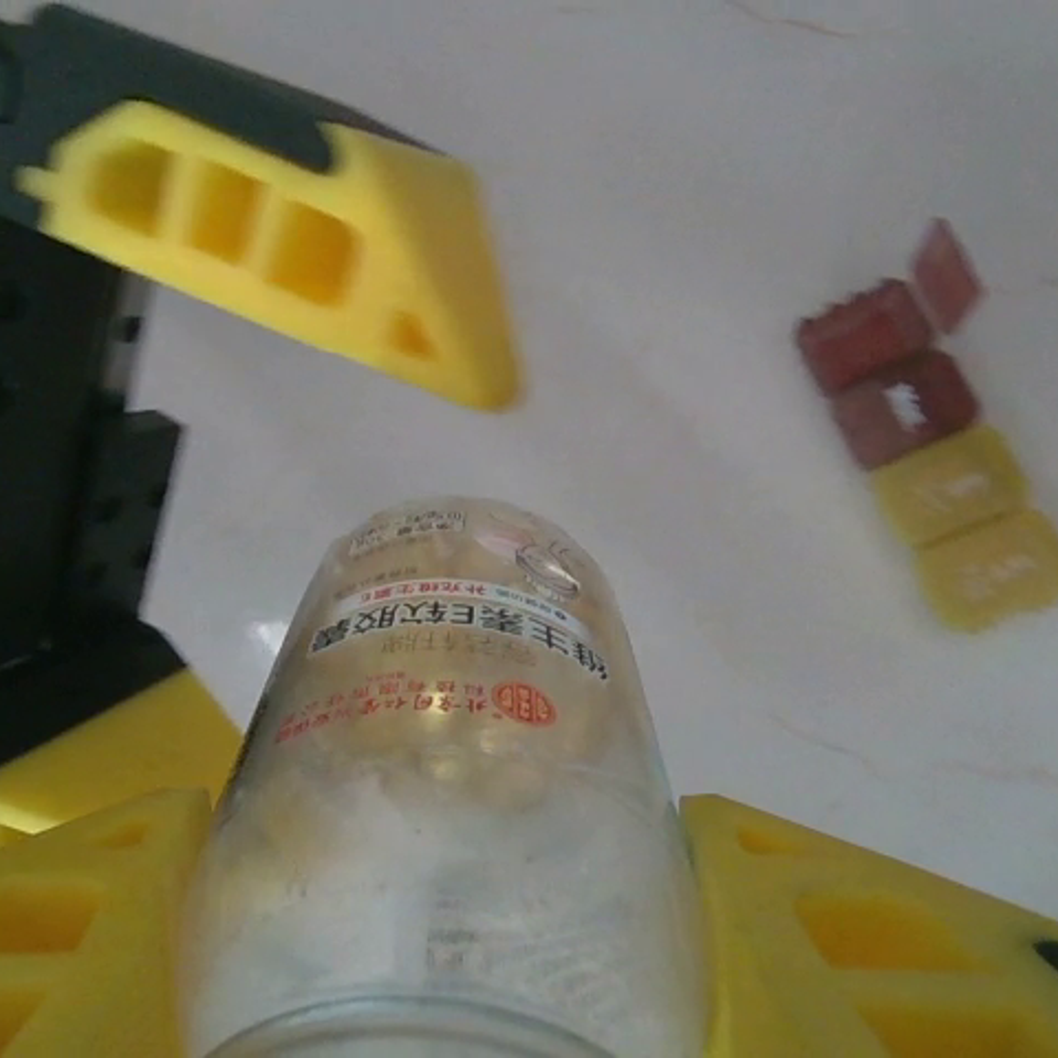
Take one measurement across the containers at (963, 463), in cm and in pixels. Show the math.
Actual span ≈ 11.4 cm
Endpoints: (875, 287), (1035, 606)
Span in pixels = √((1035 − 875)² + (606 − 287)²) = 357 px
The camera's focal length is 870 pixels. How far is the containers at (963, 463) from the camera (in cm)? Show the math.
Depth = focal length × actual span ÷ span in pixels = 870 × 11.4 ÷ 357 = 27.8 cm
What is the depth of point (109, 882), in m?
0.07
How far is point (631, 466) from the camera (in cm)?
33.4
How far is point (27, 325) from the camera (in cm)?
14.1
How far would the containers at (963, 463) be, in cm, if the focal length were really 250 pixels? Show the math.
Depth = focal length × actual span ÷ span in pixels = 250 × 11.4 ÷ 357 = 8.0 cm
